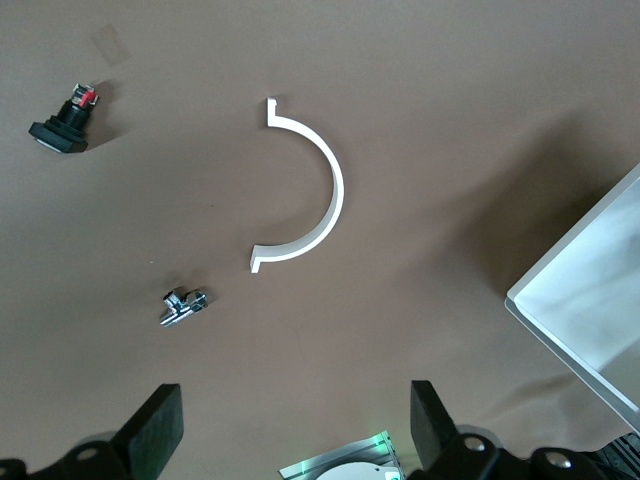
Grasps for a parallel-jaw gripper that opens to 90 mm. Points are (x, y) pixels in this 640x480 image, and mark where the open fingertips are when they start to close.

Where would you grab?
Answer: [[323, 196], [348, 199]]

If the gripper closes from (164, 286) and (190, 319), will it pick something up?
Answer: Yes

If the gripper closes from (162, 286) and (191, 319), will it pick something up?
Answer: Yes

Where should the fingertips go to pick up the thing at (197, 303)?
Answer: [[162, 286], [193, 318]]

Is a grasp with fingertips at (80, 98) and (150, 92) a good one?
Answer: No

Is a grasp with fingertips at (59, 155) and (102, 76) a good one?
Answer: Yes

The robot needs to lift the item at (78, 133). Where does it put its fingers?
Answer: [[30, 107], [104, 147]]

